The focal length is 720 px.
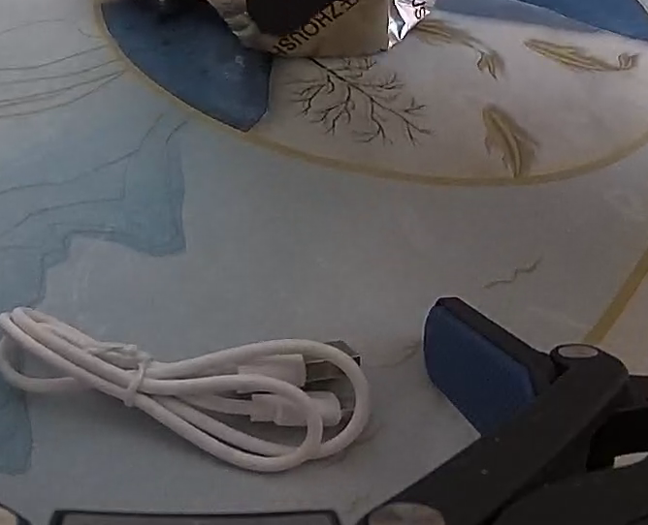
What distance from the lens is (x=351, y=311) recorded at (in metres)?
0.17

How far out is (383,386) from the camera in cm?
15.7

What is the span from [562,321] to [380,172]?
6.6 cm

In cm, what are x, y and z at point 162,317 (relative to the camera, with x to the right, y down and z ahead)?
(-3.6, 1.3, 16.2)

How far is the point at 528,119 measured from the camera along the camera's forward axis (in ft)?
0.75

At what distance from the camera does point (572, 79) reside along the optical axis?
0.25m

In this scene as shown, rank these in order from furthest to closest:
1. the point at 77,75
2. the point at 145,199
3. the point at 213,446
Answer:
1. the point at 77,75
2. the point at 145,199
3. the point at 213,446

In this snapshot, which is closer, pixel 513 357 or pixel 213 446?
pixel 513 357

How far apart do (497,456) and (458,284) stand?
10.3cm

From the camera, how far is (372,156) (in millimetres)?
208

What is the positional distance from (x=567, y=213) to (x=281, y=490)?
11.5 cm

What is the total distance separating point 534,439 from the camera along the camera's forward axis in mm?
81

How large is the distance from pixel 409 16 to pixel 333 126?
0.07 meters

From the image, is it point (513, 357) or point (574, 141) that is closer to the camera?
point (513, 357)

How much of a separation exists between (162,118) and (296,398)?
4.19 inches

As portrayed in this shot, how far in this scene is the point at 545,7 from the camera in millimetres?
286

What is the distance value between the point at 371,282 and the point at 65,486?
8.5 centimetres

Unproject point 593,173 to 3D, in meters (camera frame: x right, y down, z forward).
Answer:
(0.084, -0.024, 0.215)

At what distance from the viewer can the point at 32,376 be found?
14.4cm

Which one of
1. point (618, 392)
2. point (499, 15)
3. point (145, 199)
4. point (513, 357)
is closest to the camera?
point (618, 392)

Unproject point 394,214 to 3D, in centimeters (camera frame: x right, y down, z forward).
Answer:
(1.9, -1.2, 19.3)

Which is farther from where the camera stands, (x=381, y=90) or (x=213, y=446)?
(x=381, y=90)

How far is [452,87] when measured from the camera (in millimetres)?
237
